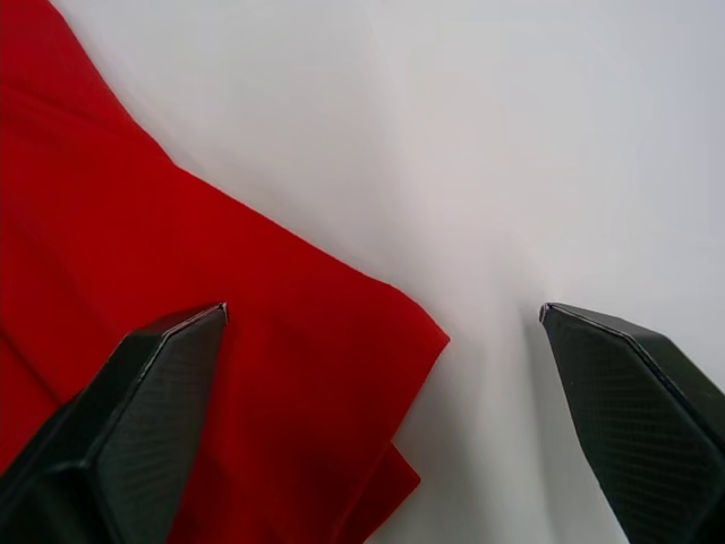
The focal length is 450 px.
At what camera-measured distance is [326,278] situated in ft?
0.365

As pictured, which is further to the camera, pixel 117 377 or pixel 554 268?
pixel 554 268

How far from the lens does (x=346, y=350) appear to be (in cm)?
10.5

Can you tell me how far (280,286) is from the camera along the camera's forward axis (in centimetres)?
11.0

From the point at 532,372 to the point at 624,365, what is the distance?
0.036 meters

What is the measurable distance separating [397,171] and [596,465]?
8.4cm

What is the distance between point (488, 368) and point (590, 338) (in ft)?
0.099

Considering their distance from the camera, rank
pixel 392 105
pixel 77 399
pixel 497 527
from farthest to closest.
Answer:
pixel 392 105, pixel 497 527, pixel 77 399

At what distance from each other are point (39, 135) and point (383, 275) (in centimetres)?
11.1

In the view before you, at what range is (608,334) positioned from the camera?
0.075m

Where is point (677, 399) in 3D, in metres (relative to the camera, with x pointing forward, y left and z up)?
(0.060, -0.044, -0.018)

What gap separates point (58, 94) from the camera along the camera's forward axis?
13.6cm

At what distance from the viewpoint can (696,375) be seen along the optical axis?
0.210ft

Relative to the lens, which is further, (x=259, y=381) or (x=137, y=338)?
(x=259, y=381)

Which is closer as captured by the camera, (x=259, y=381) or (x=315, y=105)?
(x=259, y=381)

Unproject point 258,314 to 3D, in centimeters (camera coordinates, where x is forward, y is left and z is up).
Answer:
(10.7, 2.5, -1.1)

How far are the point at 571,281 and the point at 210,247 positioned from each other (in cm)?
9.2

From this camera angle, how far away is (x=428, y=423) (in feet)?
0.339

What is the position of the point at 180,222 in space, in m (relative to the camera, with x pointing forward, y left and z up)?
(0.117, 0.048, 0.012)

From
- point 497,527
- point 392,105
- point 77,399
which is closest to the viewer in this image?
point 77,399

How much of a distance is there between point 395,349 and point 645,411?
2.09 inches

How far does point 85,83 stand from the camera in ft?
0.457

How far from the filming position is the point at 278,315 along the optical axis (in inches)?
4.21
